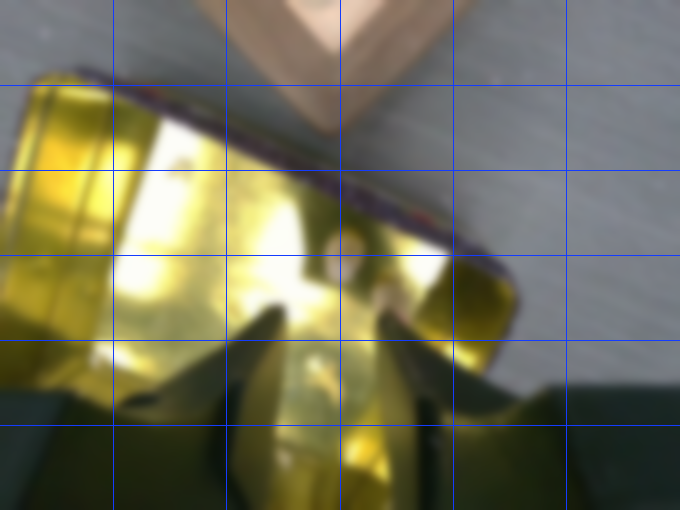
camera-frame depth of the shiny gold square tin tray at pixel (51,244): 19 cm.
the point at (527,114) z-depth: 18 cm.
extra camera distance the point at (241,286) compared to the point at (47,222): 3 cm.
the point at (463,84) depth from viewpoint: 18 cm.
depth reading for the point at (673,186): 19 cm.
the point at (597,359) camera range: 21 cm.
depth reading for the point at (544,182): 19 cm.
